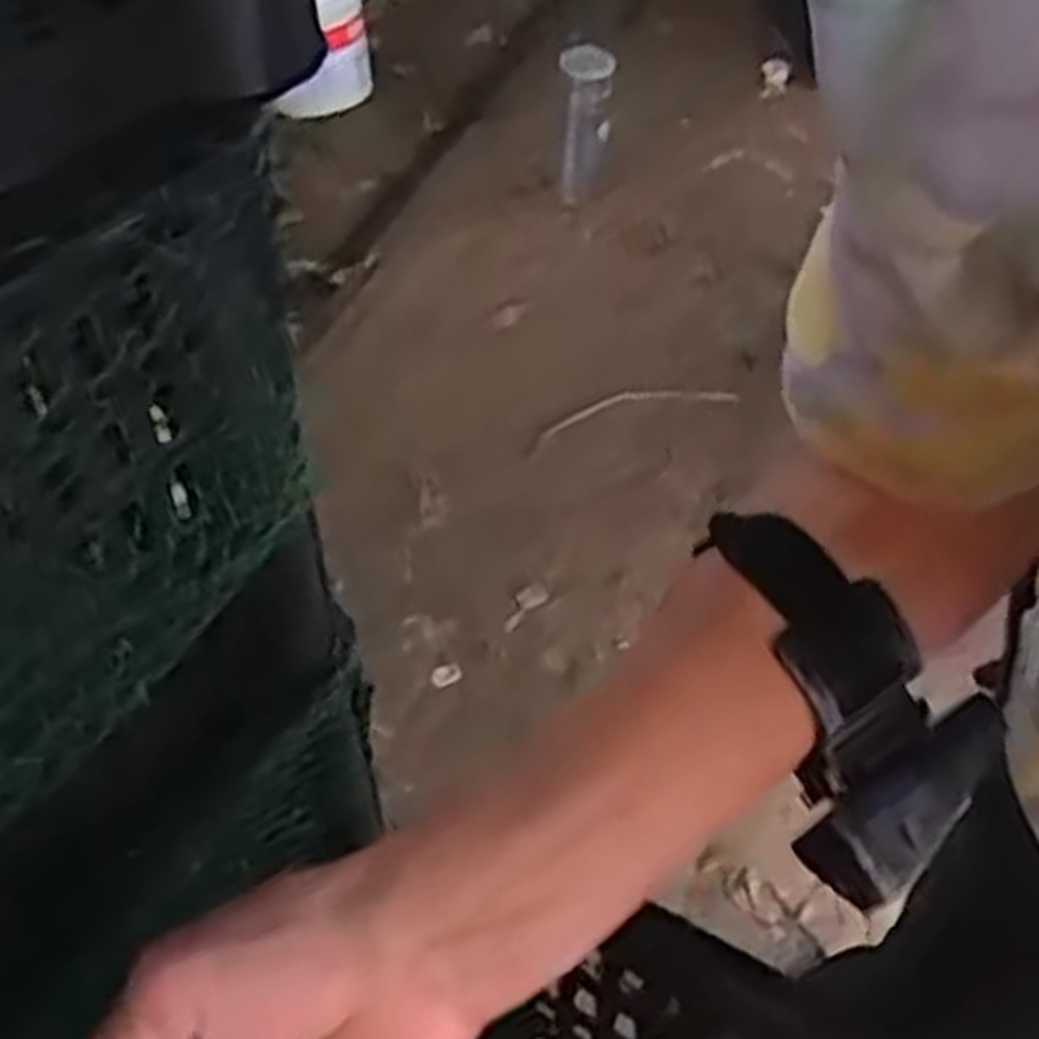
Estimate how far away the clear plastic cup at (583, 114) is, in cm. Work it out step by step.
Endpoints: (578, 43), (578, 204)
Actual size ≈ 20.5 cm
Apparent size = 204 − 43 = 161 px
Focal length ≈ 1330 px
Depth = focal length × actual size / apparent size = 1330 × 20.5 / 161 = 169.3 cm
